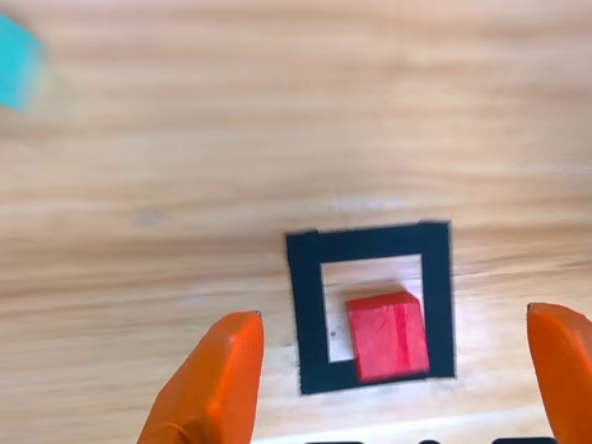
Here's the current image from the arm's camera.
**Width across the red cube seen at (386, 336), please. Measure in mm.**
Maybe 42 mm.

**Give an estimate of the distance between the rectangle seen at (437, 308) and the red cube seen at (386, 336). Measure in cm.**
5.3 cm

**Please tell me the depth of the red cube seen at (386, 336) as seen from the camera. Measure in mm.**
Somewhere near 283 mm.

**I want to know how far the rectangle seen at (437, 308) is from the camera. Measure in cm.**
Depth: 32.1 cm.

